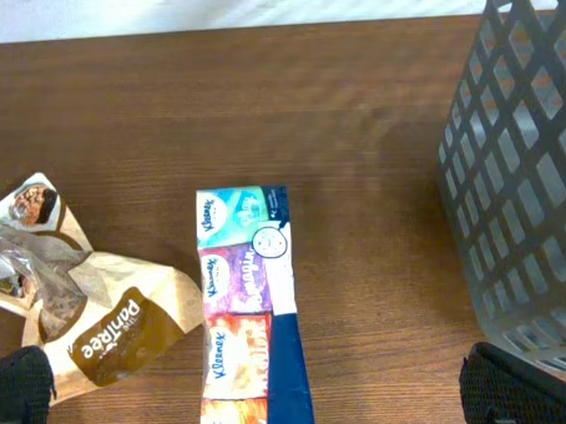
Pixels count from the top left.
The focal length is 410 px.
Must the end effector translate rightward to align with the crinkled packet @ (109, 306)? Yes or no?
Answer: no
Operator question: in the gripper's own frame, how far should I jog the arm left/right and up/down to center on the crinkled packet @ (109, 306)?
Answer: 4.6 inches left, then 4.5 inches down
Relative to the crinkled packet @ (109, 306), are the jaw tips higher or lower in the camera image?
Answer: lower
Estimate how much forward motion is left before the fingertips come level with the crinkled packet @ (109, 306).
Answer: 6.7 inches
